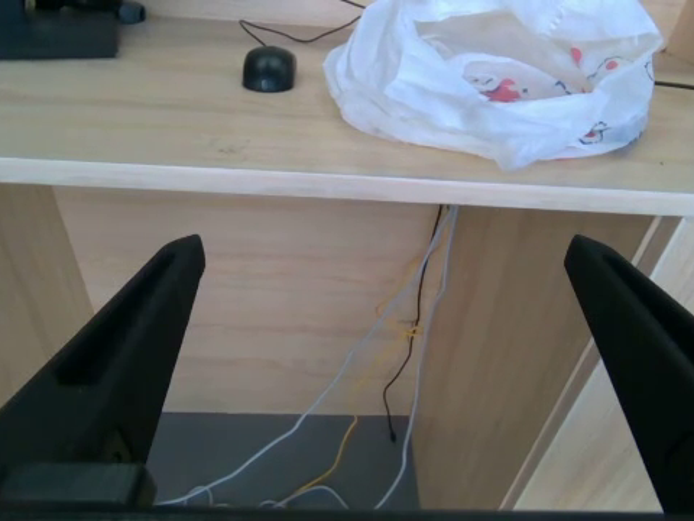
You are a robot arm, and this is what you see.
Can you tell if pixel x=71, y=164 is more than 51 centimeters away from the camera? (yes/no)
No
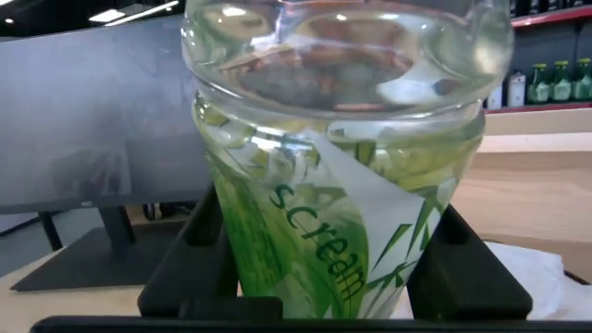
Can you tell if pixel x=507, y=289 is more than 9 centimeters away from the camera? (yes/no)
No
